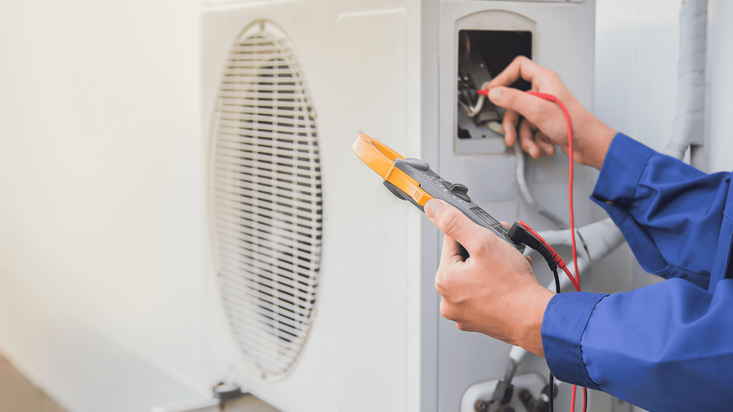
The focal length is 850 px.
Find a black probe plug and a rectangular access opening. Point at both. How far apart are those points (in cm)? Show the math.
Black probe plug: pixel (535, 243), depth ≈ 70.6 cm
Rectangular access opening: pixel (481, 71), depth ≈ 87.2 cm
Gap in the image plane ≈ 17.2 cm
Depth gap = 87.2 − 70.6 = 16.6 cm
Total distance = √(gap in the image plane² + depth gap²) = √(17.2² + 16.6²) = 23.9 cm
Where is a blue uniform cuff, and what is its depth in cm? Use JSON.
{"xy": [568, 335], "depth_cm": 65.4}
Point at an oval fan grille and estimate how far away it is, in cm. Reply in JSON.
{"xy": [265, 198], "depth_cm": 107.5}
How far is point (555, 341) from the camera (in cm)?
66.0
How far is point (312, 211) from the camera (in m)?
0.987
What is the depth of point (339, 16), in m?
0.914
